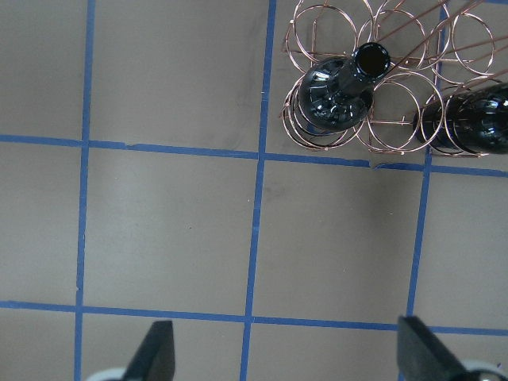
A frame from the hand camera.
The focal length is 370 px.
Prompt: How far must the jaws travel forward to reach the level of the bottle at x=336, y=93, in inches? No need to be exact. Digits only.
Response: 7

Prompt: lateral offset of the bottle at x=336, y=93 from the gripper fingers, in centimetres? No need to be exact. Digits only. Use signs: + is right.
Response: 6

